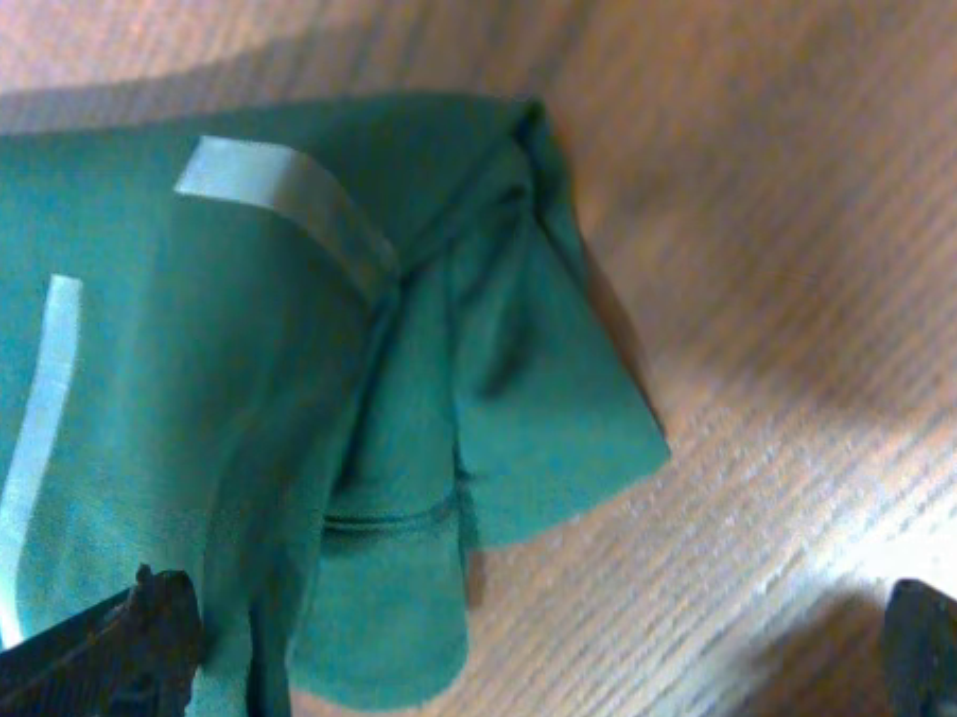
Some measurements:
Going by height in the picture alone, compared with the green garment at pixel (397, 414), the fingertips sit lower.
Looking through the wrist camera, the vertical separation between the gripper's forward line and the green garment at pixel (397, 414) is 11 mm up.
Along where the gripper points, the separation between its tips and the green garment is 43 mm.
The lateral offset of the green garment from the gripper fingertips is 27 mm left.
